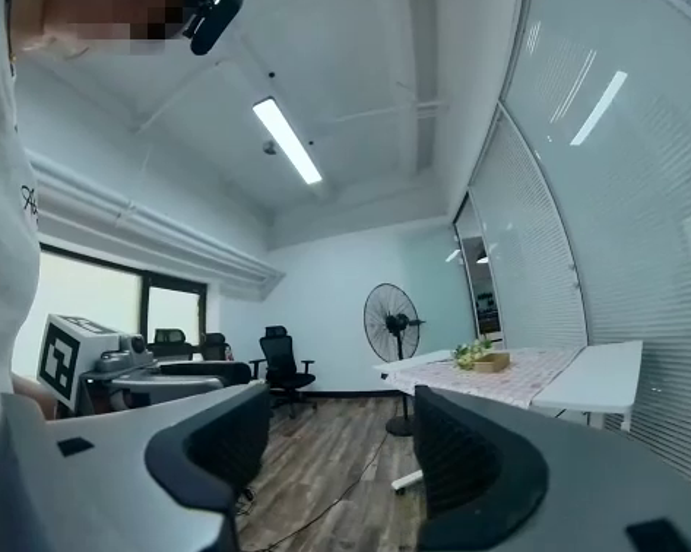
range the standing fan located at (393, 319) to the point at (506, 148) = 175 centimetres
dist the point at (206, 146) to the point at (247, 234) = 146 centimetres
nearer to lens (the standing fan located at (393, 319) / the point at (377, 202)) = The standing fan located at (393, 319)
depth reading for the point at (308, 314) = 337 centimetres
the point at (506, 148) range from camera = 132 centimetres
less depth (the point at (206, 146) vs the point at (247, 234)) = The point at (206, 146)
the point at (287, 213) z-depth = 392 centimetres
